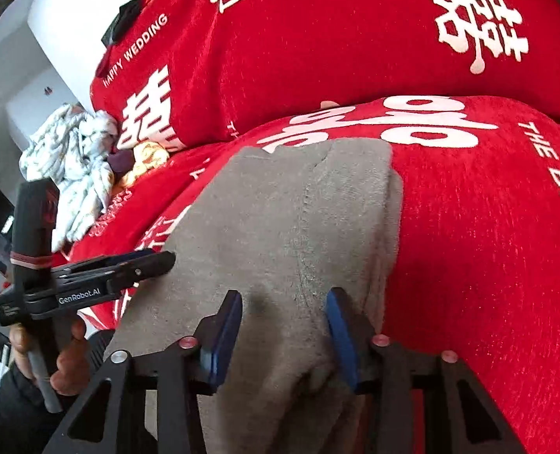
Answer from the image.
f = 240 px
The real-world distance between the point at (239, 301) and the point at (470, 185) is approximately 20.2cm.
Judging by eye, the point at (388, 429) is 3.8cm from the camera.
Of the point at (84, 210) and the point at (470, 185), the shallower in depth is the point at (470, 185).
